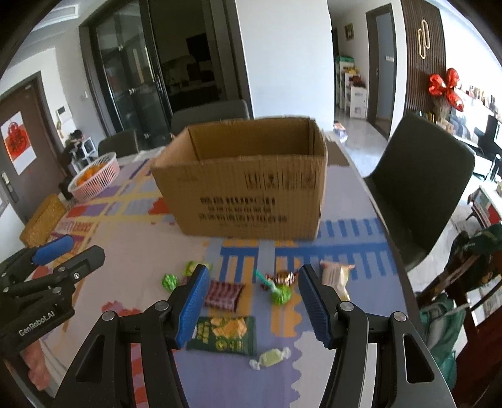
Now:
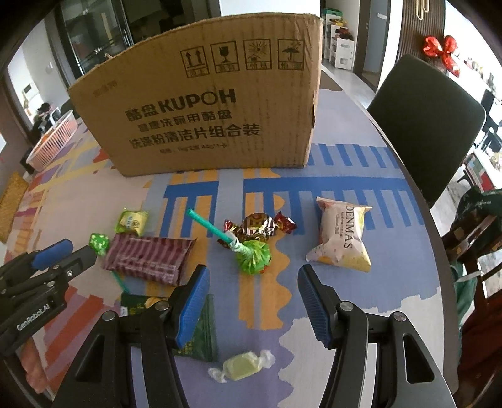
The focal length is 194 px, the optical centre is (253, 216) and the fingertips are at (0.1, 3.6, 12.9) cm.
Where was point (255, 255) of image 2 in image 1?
[282, 294]
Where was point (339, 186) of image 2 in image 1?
[336, 252]
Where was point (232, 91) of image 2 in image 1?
[273, 199]
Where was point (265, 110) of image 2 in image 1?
[291, 209]
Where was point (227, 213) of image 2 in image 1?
[264, 269]
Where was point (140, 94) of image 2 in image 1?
[213, 190]
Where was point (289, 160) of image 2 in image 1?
[304, 236]
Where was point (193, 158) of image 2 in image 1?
[242, 231]
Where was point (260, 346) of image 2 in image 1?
[282, 346]
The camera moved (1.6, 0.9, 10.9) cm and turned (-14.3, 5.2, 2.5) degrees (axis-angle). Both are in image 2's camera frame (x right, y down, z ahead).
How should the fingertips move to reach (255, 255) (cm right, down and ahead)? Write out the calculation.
Match in image 1: (282, 294)
Lens distortion: too large to triangulate
Depth ≈ 12.9 cm
Right of the camera = (x − centre x) × depth ÷ focal length = (255 − 253) × 12.9 ÷ 194 = 0.1 cm
Down from the camera = (y − centre y) × depth ÷ focal length = (255 − 216) × 12.9 ÷ 194 = 2.6 cm
Offset = (right, down, depth) − fingertips = (0.1, 2.6, 12.9) − (0.1, 3.6, 12.9) = (0.0, -1.0, 0.0) cm
Between the fingers? yes
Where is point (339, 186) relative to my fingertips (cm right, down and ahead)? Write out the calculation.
Match in image 1: (336, 252)
Lens distortion: too large to triangulate
Depth ≈ 17.8 cm
Right of the camera ≈ 8.5 cm
Down from the camera ≈ -2.9 cm
Offset = (right, down, depth) − fingertips = (8.5, -2.9, 17.8) − (0.1, 3.6, 12.9) = (8.4, -6.5, 4.9) cm
Between the fingers? no
